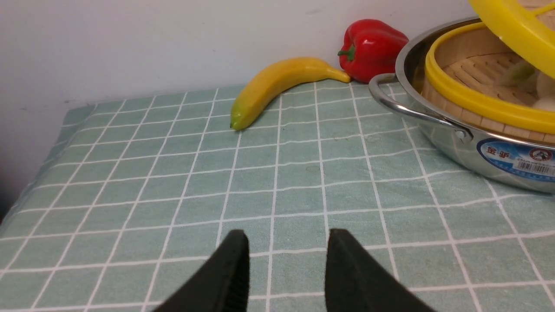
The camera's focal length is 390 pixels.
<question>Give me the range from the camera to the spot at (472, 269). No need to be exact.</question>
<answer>~28 cm</answer>
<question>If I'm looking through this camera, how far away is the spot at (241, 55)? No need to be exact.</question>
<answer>~55 cm</answer>
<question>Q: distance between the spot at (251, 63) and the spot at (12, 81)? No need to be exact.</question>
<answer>~35 cm</answer>
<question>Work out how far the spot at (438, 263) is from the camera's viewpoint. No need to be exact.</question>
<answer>~29 cm</answer>
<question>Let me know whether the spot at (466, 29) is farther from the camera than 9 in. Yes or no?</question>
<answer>yes</answer>
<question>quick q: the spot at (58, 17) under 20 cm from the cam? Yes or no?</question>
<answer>no</answer>
